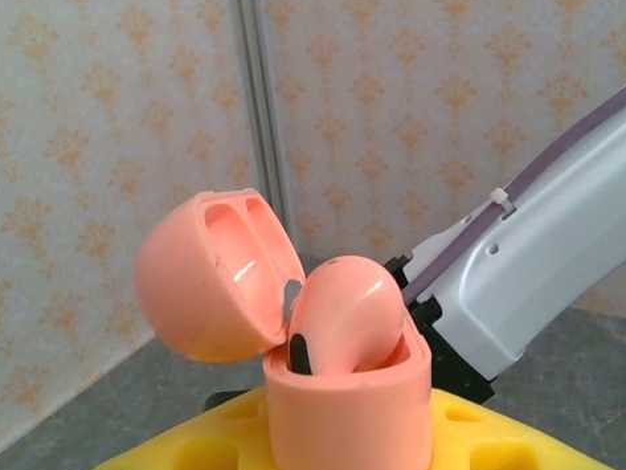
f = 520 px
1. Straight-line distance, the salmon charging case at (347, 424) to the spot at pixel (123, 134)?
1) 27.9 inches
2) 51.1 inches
1
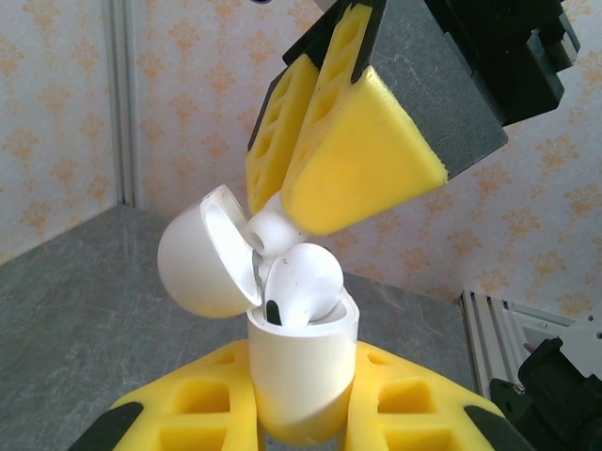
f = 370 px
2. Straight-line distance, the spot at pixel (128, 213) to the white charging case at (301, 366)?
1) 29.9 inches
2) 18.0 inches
1
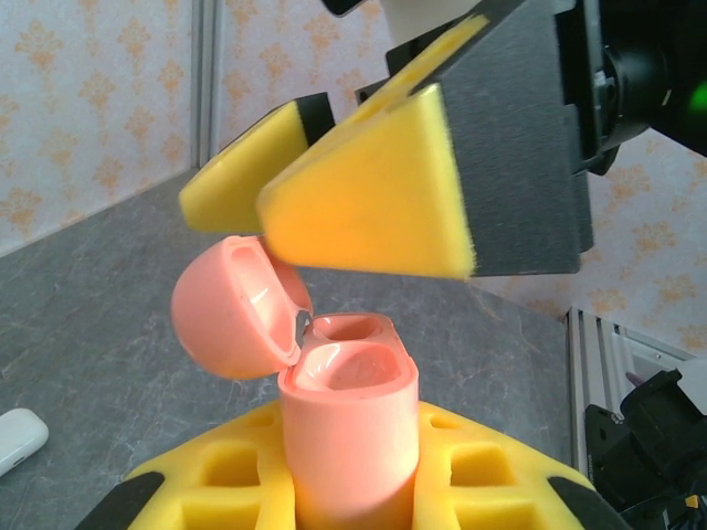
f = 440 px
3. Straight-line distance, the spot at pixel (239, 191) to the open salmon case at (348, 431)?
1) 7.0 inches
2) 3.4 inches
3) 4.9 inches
3
